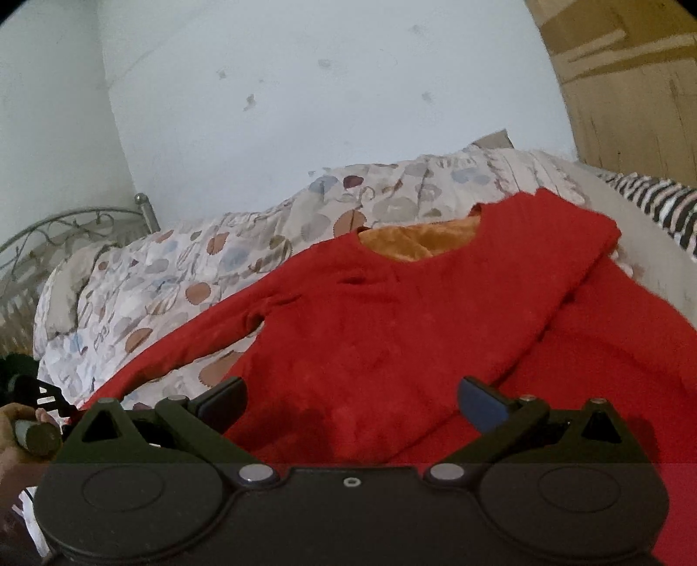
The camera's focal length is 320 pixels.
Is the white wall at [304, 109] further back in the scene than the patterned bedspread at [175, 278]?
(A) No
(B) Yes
(B) Yes
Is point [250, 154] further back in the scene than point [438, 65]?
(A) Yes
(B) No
(A) Yes
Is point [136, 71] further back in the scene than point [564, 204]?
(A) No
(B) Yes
(B) Yes
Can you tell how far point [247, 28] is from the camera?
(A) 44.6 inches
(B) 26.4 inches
(A) 44.6 inches
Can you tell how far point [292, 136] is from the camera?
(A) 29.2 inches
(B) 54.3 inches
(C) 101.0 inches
(B) 54.3 inches
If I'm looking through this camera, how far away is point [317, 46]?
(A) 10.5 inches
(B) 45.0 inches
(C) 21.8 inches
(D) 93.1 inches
(B) 45.0 inches
